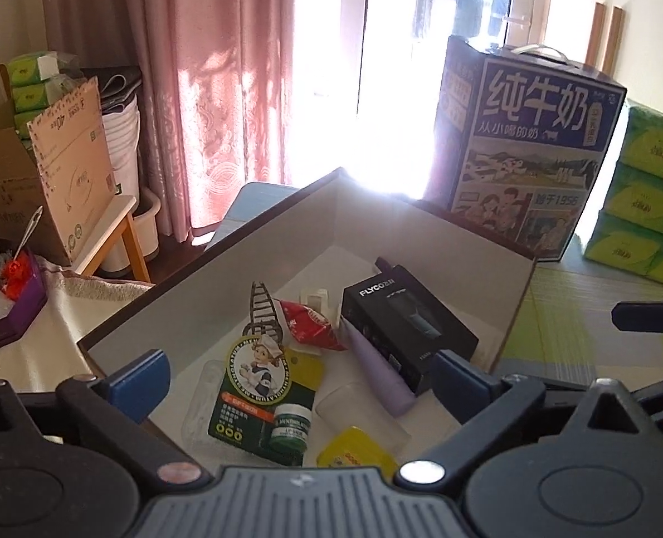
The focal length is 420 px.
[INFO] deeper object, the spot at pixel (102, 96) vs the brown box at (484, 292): the spot at pixel (102, 96)
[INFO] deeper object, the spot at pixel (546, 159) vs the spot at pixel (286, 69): the spot at pixel (286, 69)
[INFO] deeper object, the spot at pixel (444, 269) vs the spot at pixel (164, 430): the spot at pixel (444, 269)
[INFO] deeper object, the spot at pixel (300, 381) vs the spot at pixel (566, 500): the spot at pixel (300, 381)
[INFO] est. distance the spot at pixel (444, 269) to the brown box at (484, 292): 2.1 inches
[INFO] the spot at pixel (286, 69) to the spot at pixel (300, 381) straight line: 48.9 inches
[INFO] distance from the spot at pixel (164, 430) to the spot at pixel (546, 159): 20.4 inches
